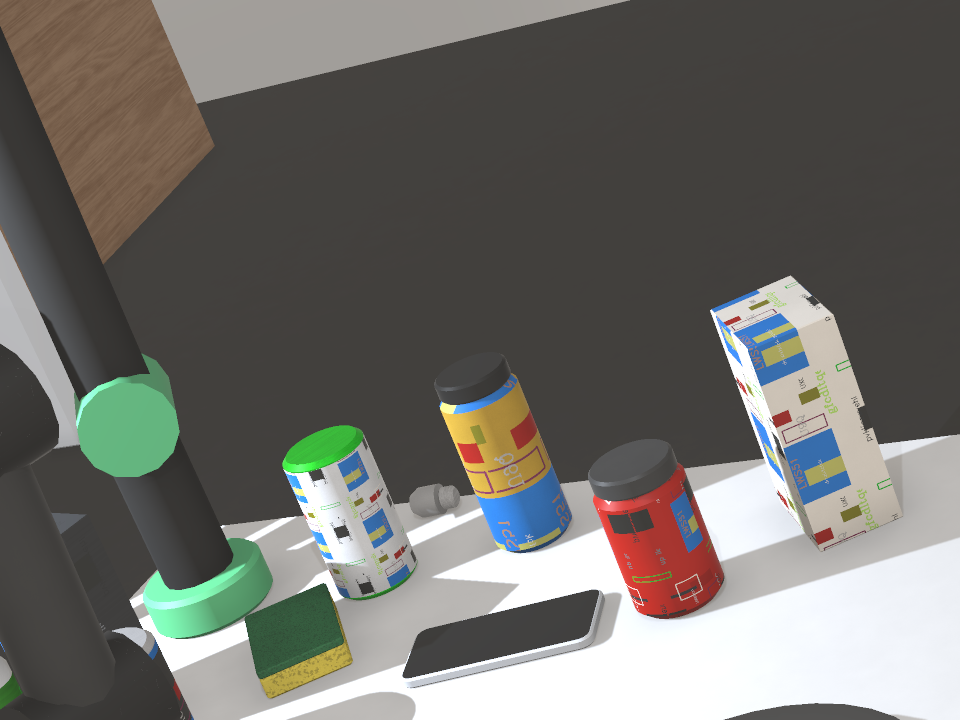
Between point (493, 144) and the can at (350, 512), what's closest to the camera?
The nearer one is the can at (350, 512).
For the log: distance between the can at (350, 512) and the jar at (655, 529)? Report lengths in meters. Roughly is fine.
That's roughly 0.3 m.
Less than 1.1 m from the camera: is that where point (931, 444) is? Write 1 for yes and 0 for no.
0
